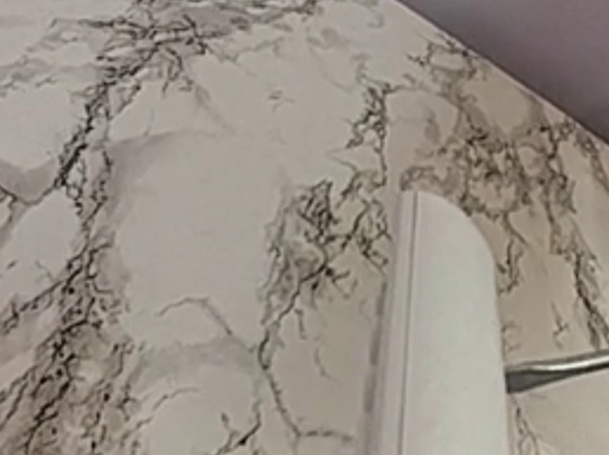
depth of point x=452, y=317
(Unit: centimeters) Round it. approximately 11 centimeters
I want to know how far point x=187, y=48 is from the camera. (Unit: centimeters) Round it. approximately 44 centimeters
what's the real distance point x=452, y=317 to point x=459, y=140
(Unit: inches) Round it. approximately 16 inches
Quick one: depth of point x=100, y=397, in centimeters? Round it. approximately 26 centimeters
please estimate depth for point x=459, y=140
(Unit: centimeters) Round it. approximately 52 centimeters
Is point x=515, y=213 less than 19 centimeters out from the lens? no
